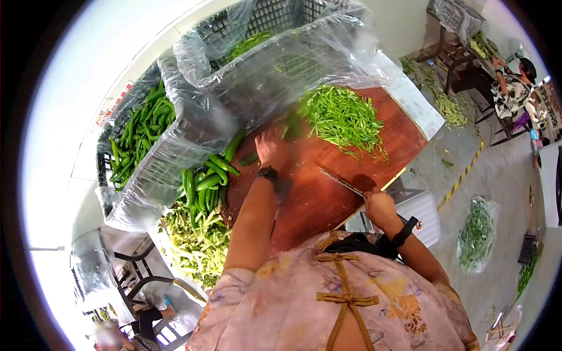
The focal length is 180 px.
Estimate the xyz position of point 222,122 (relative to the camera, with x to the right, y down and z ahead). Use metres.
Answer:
(-0.214, -0.183, 0.461)

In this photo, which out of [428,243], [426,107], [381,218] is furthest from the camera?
[428,243]

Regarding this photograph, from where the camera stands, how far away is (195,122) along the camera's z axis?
0.375m

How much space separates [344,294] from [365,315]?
43mm

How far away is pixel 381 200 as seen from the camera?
387 millimetres

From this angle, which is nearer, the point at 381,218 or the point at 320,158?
the point at 381,218

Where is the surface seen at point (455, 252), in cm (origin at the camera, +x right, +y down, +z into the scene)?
(155.2, 65.9, 115.5)

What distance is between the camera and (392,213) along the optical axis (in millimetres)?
371

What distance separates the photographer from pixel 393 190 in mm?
1211

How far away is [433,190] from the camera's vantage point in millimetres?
1191

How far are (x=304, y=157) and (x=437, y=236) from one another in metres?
0.818

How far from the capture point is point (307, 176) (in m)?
0.521

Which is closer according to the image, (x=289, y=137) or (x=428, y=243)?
(x=289, y=137)

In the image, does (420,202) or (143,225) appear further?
(420,202)

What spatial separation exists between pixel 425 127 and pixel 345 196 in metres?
0.419

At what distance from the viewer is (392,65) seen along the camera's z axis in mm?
526

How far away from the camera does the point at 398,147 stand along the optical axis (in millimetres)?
523

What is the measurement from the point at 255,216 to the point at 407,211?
734 mm

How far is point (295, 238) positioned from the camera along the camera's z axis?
0.507m

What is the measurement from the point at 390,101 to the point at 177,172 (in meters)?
0.752

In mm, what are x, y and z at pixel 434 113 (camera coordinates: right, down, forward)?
(549, -292, 522)

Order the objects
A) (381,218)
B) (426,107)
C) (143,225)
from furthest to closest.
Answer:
(426,107), (143,225), (381,218)

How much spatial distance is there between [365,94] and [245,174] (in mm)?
493
